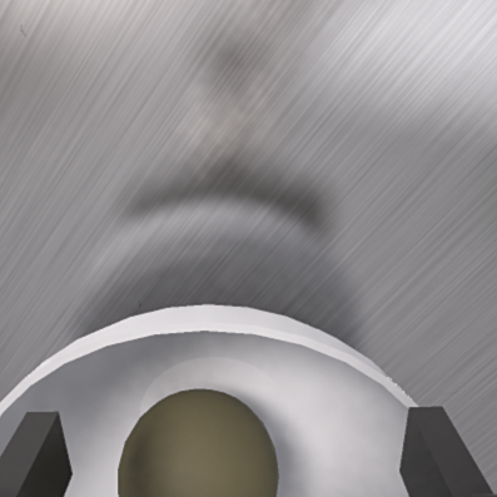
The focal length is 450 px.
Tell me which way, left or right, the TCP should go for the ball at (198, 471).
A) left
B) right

A

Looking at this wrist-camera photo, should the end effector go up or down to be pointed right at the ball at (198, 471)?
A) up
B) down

B

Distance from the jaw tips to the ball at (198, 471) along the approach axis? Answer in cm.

1.7 cm

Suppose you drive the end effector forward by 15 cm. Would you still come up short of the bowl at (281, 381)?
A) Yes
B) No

B

